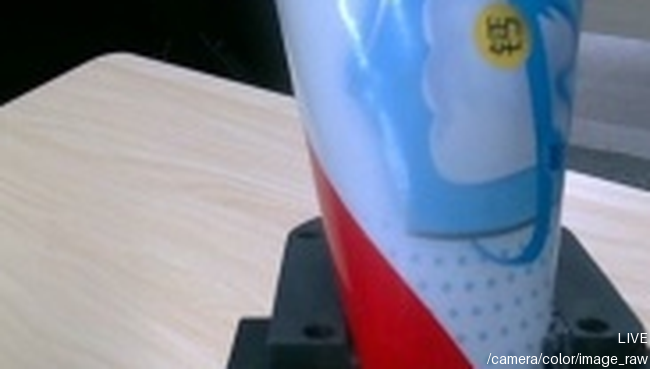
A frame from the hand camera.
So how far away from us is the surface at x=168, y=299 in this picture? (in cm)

approx. 38.5 centimeters

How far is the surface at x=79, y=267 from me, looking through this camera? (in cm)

approx. 42.1 centimeters

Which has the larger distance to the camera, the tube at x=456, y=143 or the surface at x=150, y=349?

the surface at x=150, y=349

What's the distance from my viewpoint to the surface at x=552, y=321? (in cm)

approx. 8.0 centimeters

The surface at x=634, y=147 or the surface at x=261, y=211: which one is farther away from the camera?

the surface at x=634, y=147

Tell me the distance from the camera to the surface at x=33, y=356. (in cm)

approx. 36.8 centimeters

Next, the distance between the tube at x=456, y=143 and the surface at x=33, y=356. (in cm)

approx. 34.1 centimeters

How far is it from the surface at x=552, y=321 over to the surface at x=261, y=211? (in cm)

approx. 35.9 centimeters

